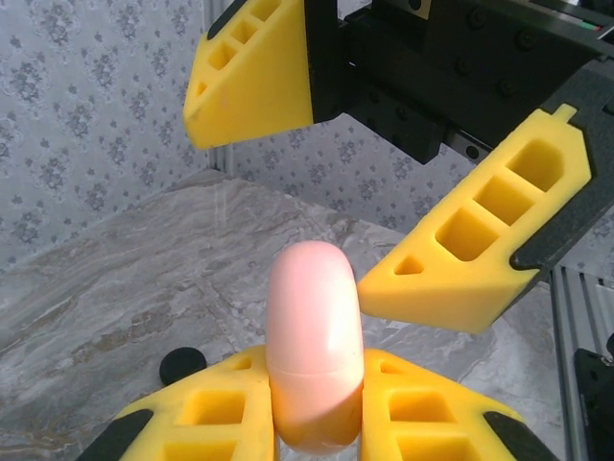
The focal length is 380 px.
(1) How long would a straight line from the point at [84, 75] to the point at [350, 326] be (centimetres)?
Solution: 64 centimetres
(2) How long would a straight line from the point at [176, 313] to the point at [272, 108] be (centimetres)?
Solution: 40 centimetres
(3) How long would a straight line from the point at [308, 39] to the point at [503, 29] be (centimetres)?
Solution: 7 centimetres
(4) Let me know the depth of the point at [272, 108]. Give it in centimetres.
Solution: I'd estimate 15 centimetres.
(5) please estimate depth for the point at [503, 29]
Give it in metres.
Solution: Maybe 0.11 metres.
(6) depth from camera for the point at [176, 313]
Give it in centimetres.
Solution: The camera is 48 centimetres from the point at [176, 313].
